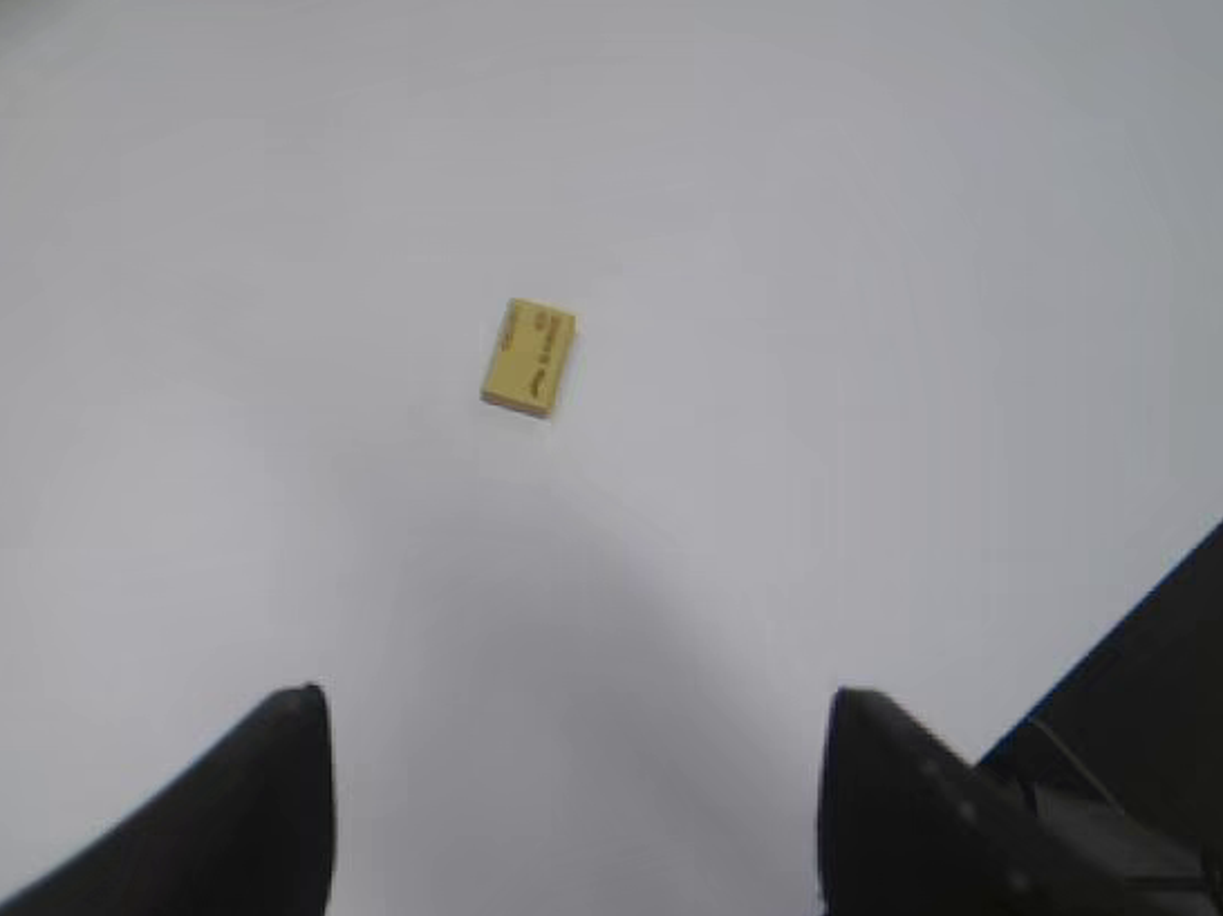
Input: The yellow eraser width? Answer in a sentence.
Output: The real-world width of the yellow eraser is close to 20 mm.
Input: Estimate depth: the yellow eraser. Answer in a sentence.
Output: From the viewpoint of this photo, the yellow eraser is 329 mm away.
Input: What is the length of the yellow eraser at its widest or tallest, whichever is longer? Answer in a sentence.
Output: In the real world, the longest dimension of the yellow eraser is about 34 mm.
